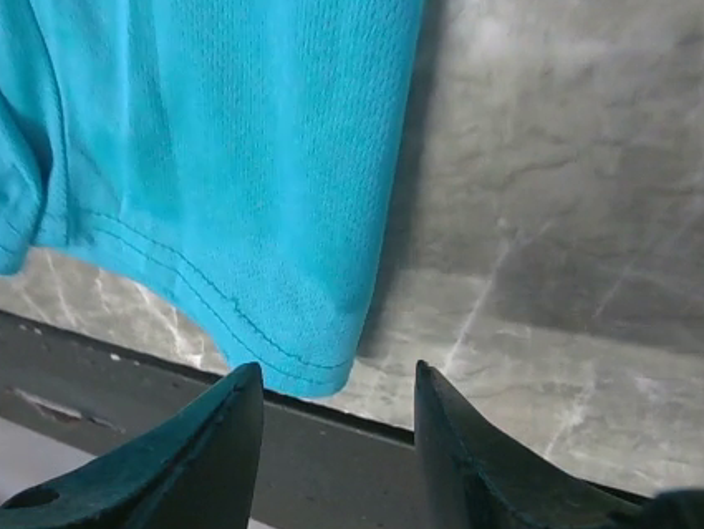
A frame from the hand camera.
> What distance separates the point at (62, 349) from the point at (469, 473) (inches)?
approx 10.8 inches
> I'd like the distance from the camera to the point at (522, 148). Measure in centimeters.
Looks like 12.4 centimeters.
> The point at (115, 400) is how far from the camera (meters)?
Close to 0.316 meters.
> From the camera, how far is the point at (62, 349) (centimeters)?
30.9 centimeters from the camera.
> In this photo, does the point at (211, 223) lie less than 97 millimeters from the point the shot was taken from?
no
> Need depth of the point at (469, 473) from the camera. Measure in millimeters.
About 82 millimeters from the camera.
